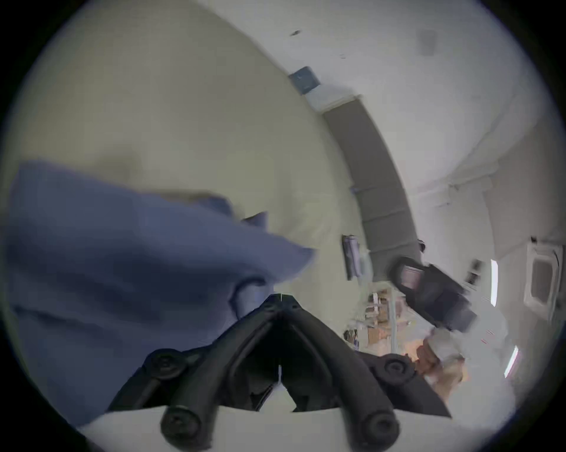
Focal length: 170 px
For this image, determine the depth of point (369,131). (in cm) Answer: 79.3 centimetres
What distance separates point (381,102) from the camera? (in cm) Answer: 93.6 centimetres
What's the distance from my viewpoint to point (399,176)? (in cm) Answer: 72.8 centimetres
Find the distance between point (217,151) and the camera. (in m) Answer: 0.162 metres
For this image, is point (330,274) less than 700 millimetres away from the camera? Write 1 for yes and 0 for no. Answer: 1
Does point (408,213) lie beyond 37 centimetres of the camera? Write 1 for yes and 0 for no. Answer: 1
